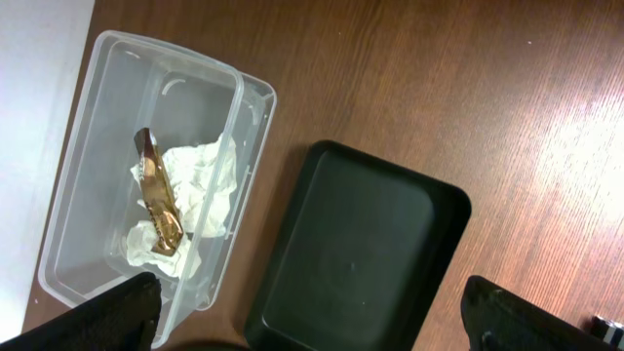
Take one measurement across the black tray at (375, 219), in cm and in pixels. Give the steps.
True size ≈ 19.9 cm
Edge pixels: (278, 240), (433, 297)
Apparent size = √((433 − 278)² + (297 − 240)²) = 165 px
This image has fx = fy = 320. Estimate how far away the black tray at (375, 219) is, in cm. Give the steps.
Depth = focal length × true size ÷ apparent size = 320 × 19.9 ÷ 165 = 38.6 cm
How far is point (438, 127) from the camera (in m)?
0.37
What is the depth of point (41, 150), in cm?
46.8
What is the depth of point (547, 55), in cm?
34.0
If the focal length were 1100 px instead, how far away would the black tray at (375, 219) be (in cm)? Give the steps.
Depth = focal length × true size ÷ apparent size = 1100 × 19.9 ÷ 165 = 132.7 cm
